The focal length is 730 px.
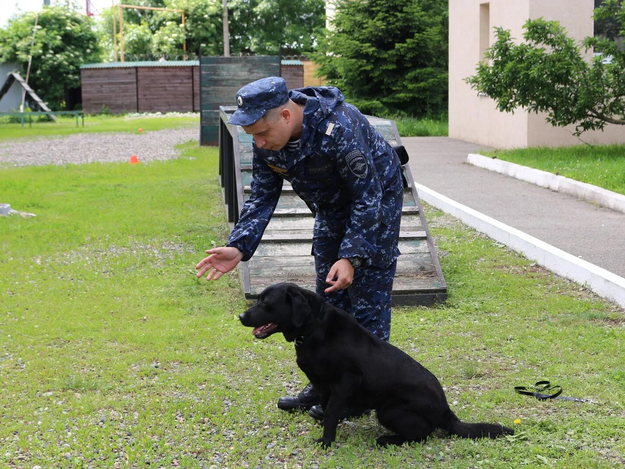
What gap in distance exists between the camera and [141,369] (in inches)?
185

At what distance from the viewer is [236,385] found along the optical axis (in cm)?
444

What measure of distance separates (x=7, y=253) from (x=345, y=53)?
17.0m

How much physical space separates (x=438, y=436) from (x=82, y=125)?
2744 cm

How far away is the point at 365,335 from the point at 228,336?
200 centimetres

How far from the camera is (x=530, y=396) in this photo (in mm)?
4105

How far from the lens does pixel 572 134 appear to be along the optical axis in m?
12.7

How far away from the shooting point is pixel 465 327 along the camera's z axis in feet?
18.0

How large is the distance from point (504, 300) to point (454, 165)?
312 inches

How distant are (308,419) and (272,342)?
4.41ft

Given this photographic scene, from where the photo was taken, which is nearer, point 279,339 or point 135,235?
point 279,339

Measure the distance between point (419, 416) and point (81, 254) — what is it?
217 inches

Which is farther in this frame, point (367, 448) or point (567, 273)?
point (567, 273)

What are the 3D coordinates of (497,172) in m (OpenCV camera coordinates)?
(3.21, -1.08, 12.57)

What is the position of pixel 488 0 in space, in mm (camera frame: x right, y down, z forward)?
(3909, -5204, 16132)

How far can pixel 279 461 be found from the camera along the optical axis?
3.47 m

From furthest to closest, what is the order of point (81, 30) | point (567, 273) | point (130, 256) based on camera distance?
1. point (81, 30)
2. point (130, 256)
3. point (567, 273)

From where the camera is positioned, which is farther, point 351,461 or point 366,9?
point 366,9

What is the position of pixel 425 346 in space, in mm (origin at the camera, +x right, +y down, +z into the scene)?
(793, 786, 5095)

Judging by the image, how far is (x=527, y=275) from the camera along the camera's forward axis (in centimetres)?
676

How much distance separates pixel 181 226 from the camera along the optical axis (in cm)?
929

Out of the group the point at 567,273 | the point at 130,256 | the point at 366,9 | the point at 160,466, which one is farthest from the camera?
the point at 366,9

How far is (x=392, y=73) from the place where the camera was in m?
23.9
